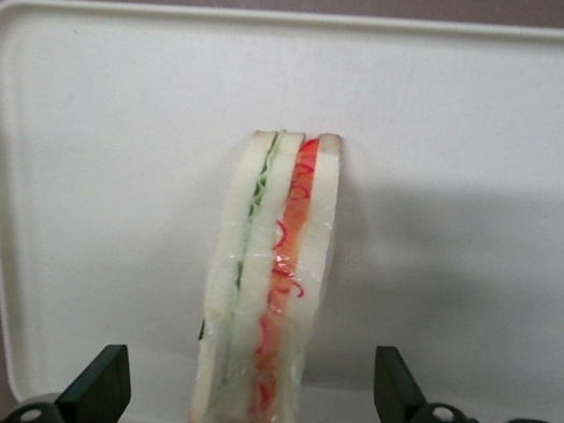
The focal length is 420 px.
| the tray at <477, 116> depth value (cm) | 20.6 |
| depth to the spot at pixel <299, 238> (cm) | 16.2 |
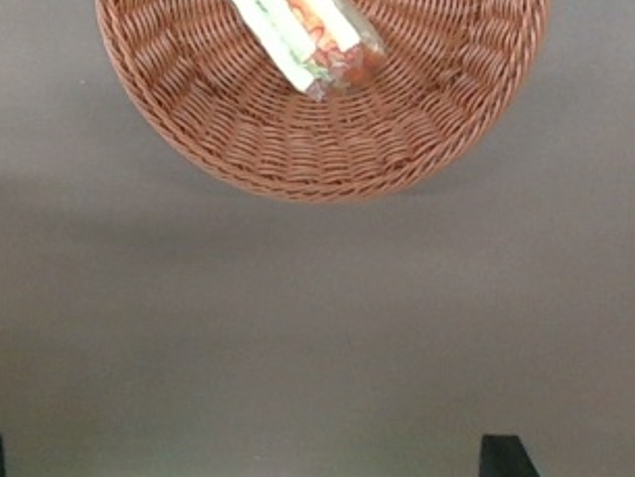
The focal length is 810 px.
| the basket at <470, 54> depth value (cm) | 55.2 |
| depth to the spot at pixel <440, 200> (cm) | 62.3 |
